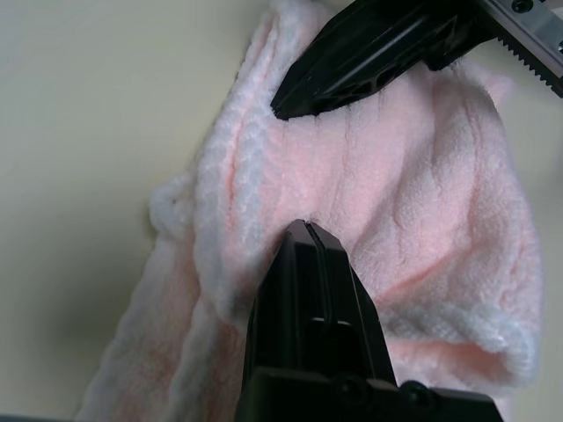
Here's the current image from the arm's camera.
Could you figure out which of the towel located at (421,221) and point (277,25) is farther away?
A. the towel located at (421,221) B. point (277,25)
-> B.
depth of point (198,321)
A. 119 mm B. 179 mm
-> A.
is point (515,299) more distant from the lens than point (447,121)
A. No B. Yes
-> A.
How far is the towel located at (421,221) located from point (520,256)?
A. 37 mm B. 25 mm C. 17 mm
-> A.
